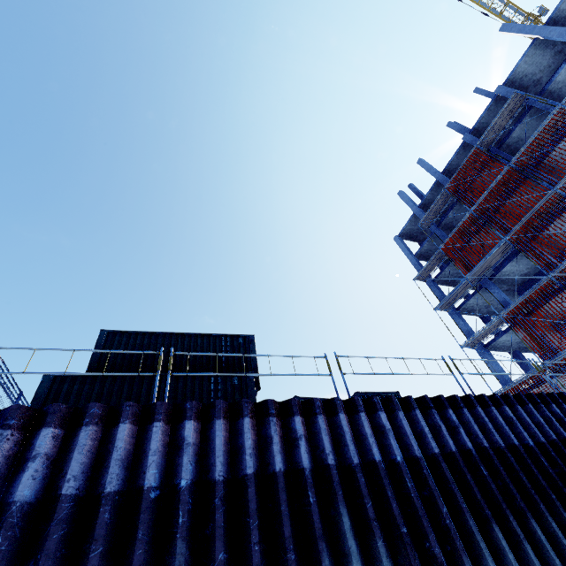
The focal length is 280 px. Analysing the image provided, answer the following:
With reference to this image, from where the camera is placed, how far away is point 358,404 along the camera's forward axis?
20.1 ft

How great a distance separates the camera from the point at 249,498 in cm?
434

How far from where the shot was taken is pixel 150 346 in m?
11.1

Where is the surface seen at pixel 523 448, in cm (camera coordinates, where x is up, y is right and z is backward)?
(-401, 583, -684)

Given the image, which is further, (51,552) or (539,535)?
(539,535)

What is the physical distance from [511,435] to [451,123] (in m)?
38.0

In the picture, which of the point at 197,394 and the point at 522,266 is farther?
the point at 522,266

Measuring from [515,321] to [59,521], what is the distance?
24813mm

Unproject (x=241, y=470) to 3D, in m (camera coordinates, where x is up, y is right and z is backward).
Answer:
(-3.07, -0.67, -4.62)

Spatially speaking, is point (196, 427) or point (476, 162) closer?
point (196, 427)

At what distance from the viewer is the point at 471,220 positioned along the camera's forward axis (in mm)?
23484

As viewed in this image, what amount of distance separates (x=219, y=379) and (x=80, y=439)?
5.40 meters

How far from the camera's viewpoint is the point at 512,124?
27.0 m

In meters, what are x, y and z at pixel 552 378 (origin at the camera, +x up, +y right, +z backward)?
(-5.83, 16.52, -17.36)

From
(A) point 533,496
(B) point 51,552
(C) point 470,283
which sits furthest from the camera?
(C) point 470,283

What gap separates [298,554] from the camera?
162 inches

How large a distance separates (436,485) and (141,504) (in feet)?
17.4

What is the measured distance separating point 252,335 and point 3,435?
9.20 meters

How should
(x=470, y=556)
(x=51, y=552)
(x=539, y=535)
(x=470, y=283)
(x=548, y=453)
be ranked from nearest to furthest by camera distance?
(x=51, y=552) → (x=470, y=556) → (x=539, y=535) → (x=548, y=453) → (x=470, y=283)

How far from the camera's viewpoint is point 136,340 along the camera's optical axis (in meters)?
11.1

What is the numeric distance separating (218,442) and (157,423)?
1.06m

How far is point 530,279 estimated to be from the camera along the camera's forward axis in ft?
80.0

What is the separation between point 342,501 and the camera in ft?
15.4
